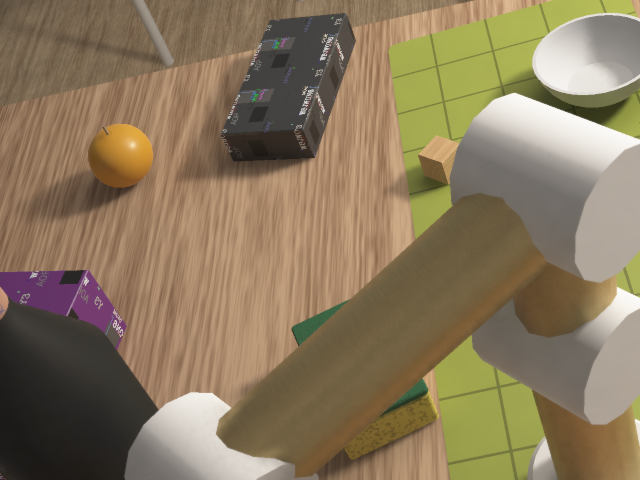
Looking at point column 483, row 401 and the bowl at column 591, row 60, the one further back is the bowl at column 591, row 60.
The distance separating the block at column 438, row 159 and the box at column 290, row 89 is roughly 0.184 m.
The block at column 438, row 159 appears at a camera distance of 0.943 m.
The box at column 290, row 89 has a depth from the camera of 1.054 m.
